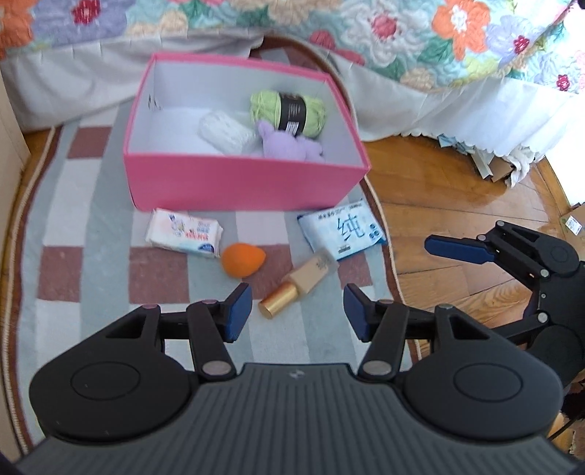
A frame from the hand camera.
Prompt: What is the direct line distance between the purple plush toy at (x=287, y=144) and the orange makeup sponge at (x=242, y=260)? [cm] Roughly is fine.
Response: 19 cm

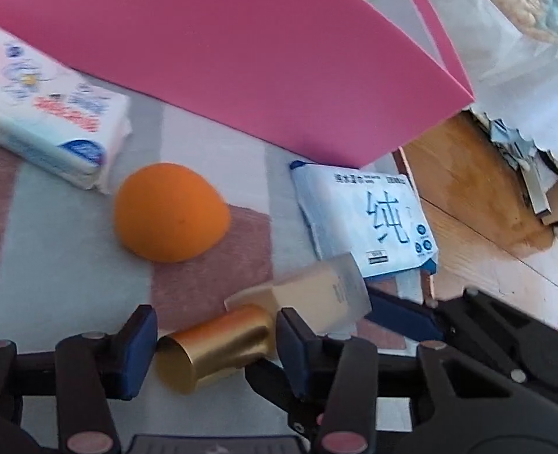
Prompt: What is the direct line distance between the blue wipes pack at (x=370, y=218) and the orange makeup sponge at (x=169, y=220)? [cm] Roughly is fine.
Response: 16 cm

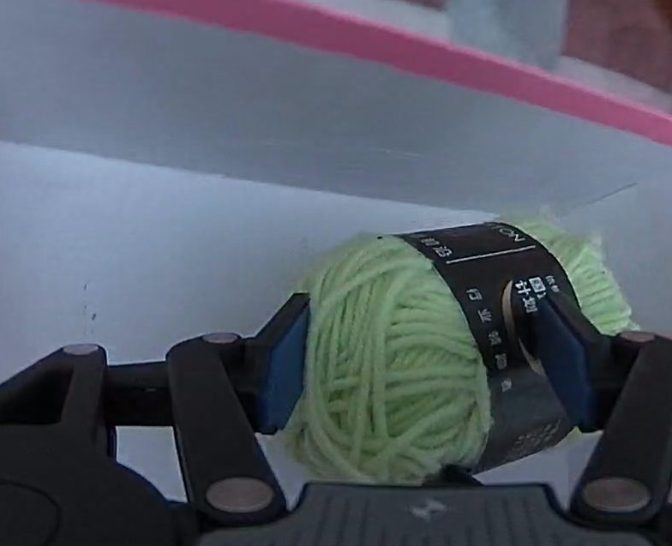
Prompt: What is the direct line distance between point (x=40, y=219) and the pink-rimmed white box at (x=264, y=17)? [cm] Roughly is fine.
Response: 11 cm

